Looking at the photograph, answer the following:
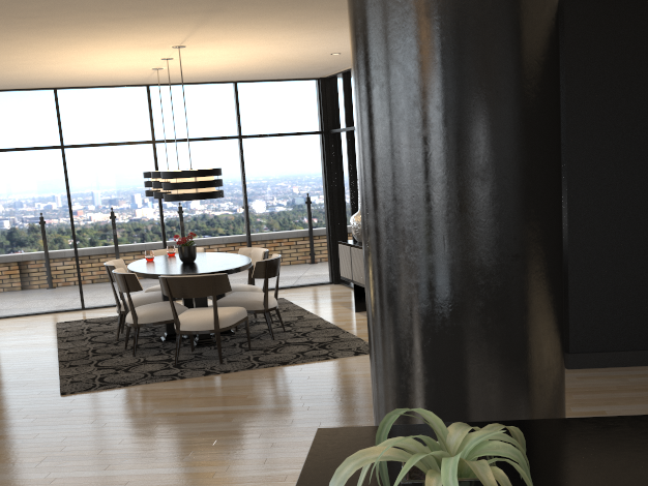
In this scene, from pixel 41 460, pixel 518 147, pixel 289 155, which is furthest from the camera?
pixel 289 155

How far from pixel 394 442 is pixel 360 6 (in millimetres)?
2008

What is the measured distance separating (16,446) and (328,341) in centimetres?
335

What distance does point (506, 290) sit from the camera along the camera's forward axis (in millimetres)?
3159

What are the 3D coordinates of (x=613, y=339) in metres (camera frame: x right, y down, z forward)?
(2.21, 0.73, 6.86)

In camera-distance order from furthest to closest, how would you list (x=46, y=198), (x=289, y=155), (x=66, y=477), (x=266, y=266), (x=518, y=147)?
(x=289, y=155) > (x=46, y=198) > (x=266, y=266) > (x=66, y=477) > (x=518, y=147)

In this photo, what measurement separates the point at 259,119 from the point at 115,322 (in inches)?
133

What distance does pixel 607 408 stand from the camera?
579 centimetres

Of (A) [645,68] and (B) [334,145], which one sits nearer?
(A) [645,68]

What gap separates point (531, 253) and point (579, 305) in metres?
3.86

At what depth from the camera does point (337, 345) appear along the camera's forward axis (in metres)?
8.32

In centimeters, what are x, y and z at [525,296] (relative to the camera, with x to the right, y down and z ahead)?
(71, 19, 321)

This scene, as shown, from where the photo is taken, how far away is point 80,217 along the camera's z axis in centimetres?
1172

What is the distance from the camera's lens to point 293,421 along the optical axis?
604cm

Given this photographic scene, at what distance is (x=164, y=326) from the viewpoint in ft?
32.9

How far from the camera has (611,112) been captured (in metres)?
6.70

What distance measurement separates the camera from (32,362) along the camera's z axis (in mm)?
8650

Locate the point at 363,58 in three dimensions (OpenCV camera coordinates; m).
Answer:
(0.13, -0.60, 3.11)

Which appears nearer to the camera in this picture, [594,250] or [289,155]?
[594,250]

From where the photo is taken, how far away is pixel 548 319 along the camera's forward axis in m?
3.32

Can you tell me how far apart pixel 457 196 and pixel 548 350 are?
2.34 ft

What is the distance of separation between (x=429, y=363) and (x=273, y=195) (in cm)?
933

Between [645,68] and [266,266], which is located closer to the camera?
[645,68]
